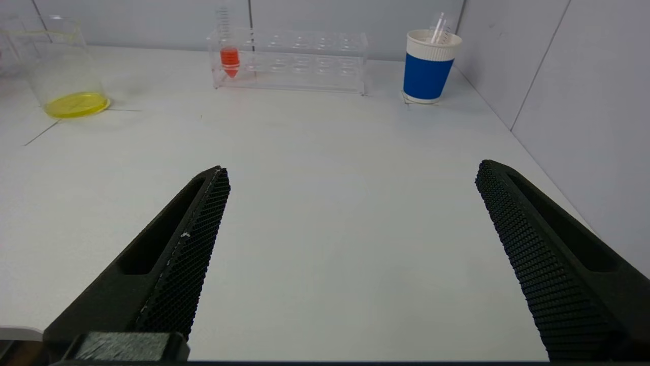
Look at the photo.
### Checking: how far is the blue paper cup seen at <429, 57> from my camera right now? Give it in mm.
The camera is 453mm from the blue paper cup seen at <429, 57>.

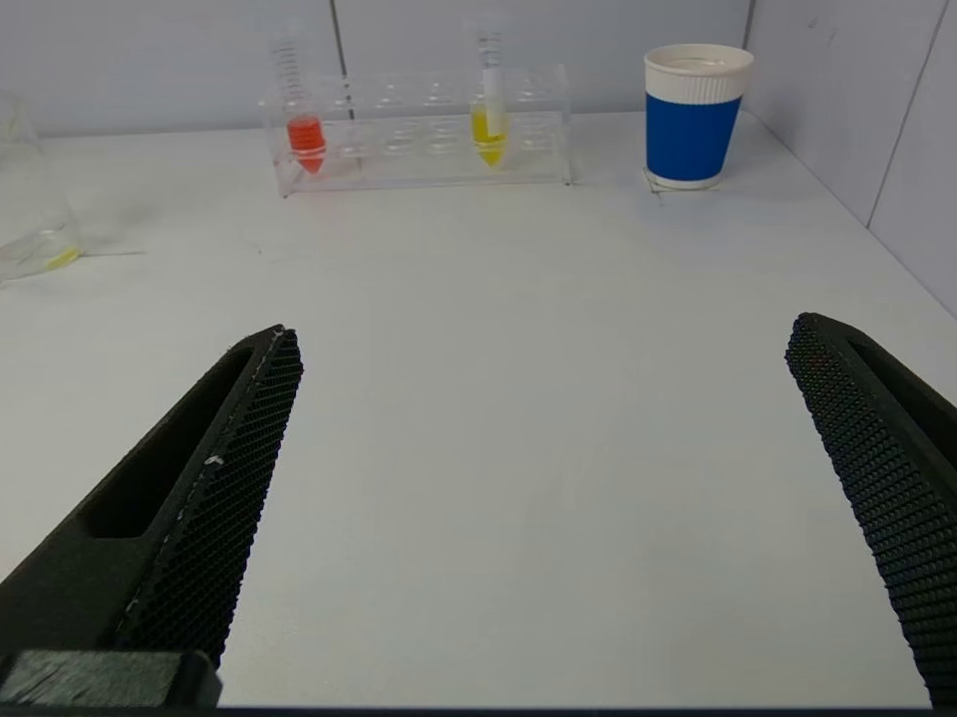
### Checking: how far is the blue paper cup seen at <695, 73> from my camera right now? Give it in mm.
The camera is 440mm from the blue paper cup seen at <695, 73>.

